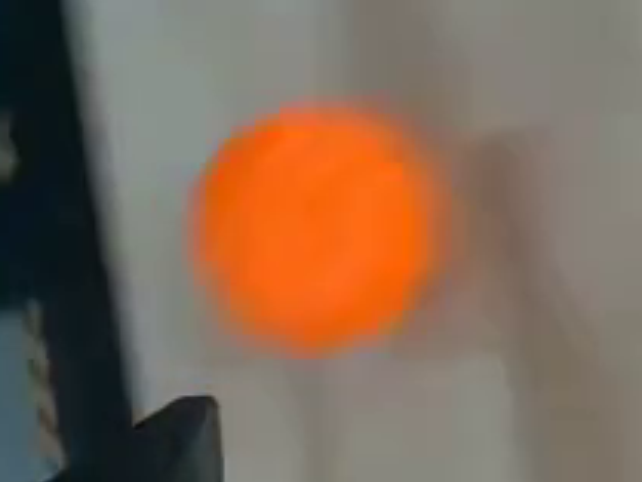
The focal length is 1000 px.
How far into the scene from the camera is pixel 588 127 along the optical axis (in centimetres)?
20.4

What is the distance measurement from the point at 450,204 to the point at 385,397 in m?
0.046

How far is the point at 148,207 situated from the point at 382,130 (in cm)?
6.4

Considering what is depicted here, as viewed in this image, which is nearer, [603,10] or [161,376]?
[603,10]

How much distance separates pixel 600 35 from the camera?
0.203 meters

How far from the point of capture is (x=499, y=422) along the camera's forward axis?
0.214m

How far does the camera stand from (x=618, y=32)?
7.93 inches

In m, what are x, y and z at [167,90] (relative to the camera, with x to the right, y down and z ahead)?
(-0.037, -0.037, 0.249)

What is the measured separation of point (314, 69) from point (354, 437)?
0.278 ft

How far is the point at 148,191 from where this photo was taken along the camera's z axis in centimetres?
25.2

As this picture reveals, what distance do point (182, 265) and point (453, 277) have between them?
6.9 cm

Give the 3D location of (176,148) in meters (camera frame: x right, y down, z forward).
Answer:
(-0.034, -0.022, 0.248)

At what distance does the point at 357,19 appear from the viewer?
22.7cm

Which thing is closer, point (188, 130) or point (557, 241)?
point (557, 241)

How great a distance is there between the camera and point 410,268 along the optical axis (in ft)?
0.655

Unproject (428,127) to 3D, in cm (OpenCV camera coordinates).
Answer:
(2.4, -2.5, 22.0)

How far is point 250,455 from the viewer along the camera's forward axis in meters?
0.241

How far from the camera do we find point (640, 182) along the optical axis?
20.0 cm

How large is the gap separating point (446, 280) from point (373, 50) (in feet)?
0.177

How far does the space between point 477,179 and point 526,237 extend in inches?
0.65
